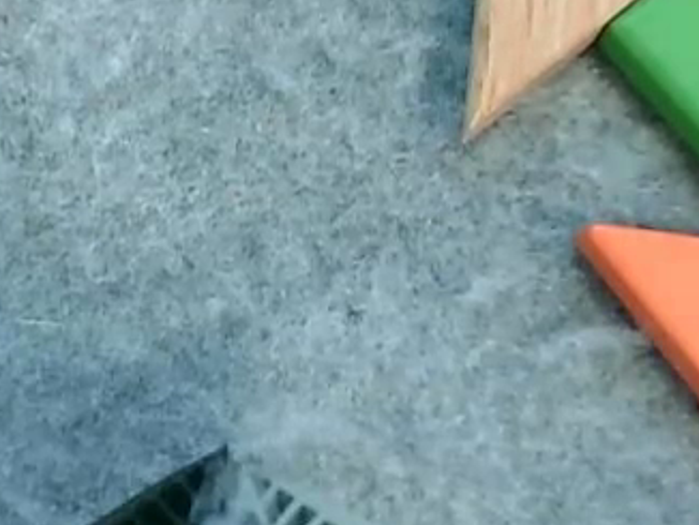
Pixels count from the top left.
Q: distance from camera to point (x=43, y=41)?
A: 5.6 inches
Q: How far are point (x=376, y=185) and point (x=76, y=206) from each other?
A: 1.7 inches
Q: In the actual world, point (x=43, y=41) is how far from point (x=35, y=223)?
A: 1.1 inches
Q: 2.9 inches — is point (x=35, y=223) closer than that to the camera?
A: no
